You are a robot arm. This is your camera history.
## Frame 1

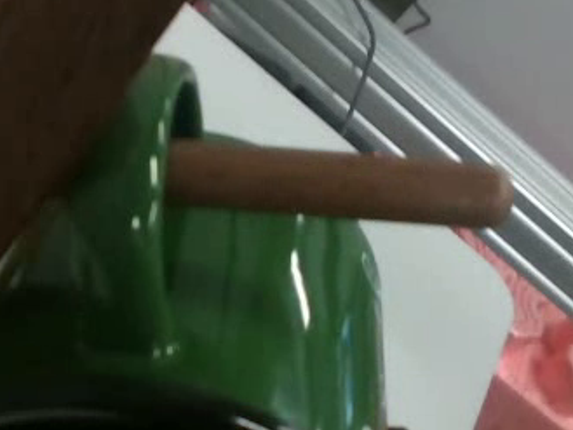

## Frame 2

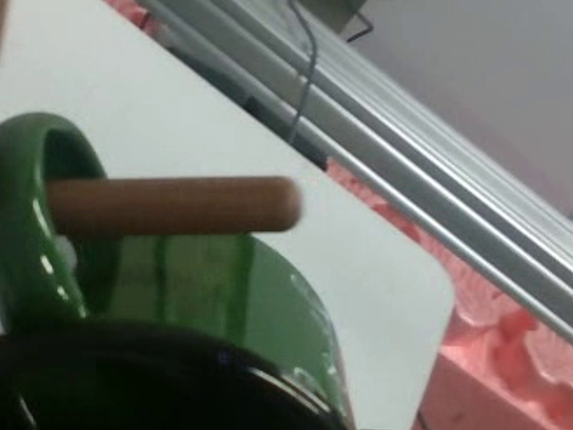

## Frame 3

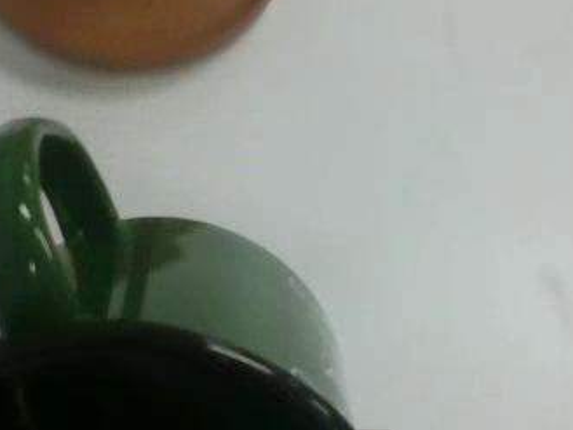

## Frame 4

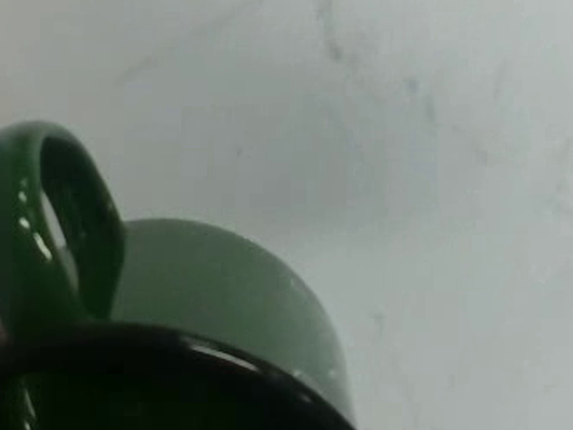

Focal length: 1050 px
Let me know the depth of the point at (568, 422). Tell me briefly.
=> Close to 0.314 metres.
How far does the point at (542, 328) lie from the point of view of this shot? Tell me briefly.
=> Around 0.315 metres.
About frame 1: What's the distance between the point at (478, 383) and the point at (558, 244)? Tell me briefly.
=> ~0.282 metres
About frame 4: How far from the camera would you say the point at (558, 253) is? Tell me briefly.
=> Depth: 0.316 metres.
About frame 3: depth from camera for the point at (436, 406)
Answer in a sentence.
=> I'd estimate 0.405 metres.
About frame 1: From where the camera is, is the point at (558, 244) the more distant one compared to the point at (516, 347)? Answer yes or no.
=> No.
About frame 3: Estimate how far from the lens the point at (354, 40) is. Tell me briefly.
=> Somewhere near 0.464 metres.
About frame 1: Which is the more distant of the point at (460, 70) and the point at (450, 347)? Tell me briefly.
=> The point at (460, 70), by depth.
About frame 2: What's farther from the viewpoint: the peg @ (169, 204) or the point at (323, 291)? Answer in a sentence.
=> That would be the point at (323, 291).
